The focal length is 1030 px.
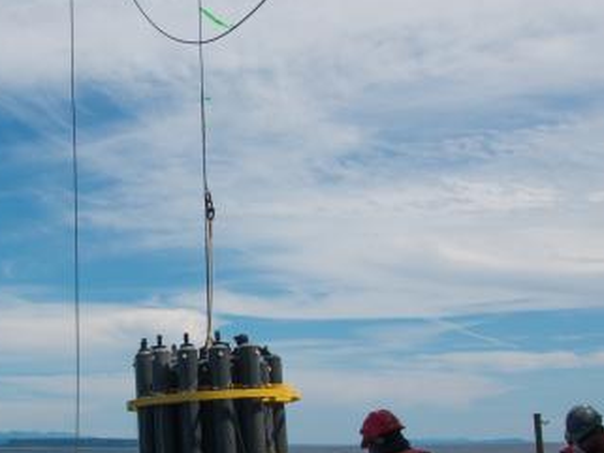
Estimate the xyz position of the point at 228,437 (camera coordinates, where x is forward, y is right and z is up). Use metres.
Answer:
(7.31, -0.52, -1.51)

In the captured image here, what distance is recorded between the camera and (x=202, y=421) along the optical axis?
24.2 ft

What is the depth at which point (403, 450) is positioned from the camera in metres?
5.90

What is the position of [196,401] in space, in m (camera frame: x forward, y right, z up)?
(7.32, -0.75, -1.25)

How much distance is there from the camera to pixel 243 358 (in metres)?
7.62

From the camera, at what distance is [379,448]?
19.5 feet

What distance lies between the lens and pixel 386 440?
5918mm

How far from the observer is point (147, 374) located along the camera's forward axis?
24.6ft

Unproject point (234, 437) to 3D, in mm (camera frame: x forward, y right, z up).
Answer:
(7355, -484, -1514)

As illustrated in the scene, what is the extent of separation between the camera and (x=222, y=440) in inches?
287

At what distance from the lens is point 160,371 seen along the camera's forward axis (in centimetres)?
747

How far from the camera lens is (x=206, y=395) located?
24.0 ft
